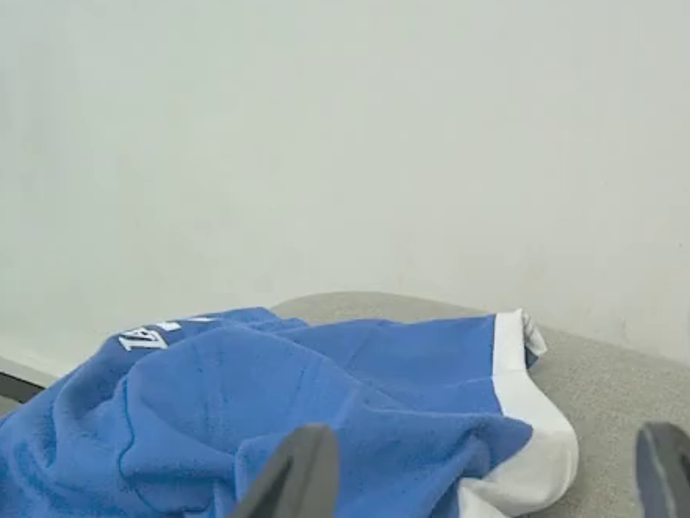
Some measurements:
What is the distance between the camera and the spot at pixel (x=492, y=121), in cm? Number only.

64.6

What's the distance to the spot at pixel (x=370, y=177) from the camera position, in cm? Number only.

72.7

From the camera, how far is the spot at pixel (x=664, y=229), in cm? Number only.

59.6

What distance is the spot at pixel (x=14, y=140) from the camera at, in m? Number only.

0.948

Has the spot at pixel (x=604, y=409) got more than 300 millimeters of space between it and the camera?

Yes

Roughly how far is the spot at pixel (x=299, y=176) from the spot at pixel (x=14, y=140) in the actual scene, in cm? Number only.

36.4

